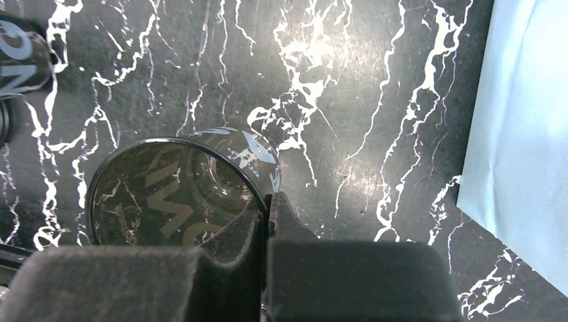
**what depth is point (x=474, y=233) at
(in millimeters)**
286 millimeters

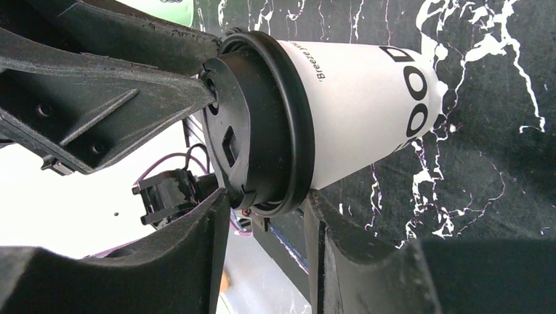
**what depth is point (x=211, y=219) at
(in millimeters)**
110 millimeters

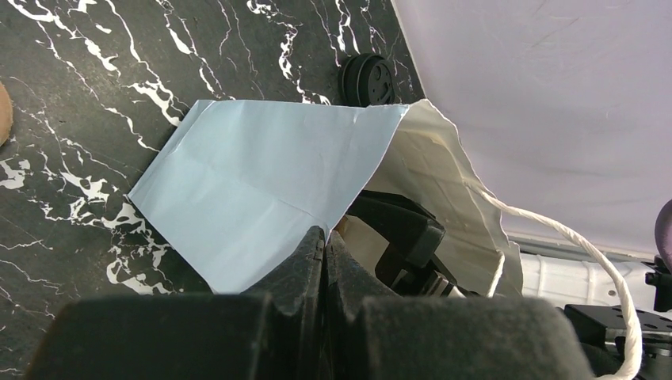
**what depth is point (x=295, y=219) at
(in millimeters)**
164 millimeters

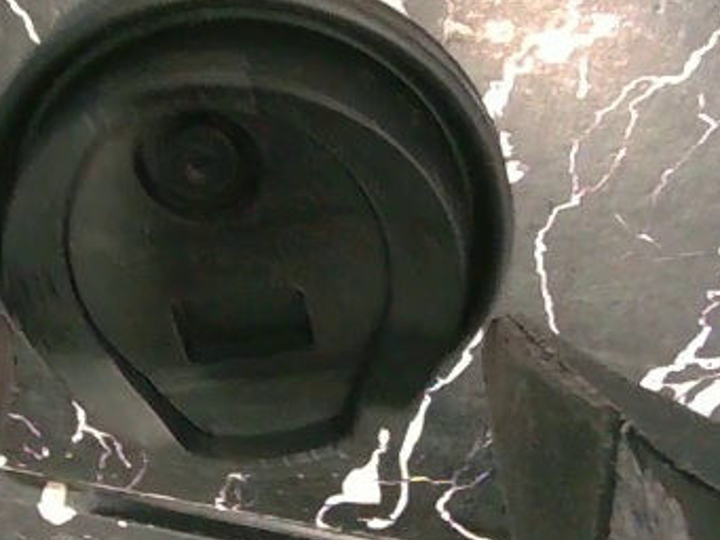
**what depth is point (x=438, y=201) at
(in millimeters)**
132 millimeters

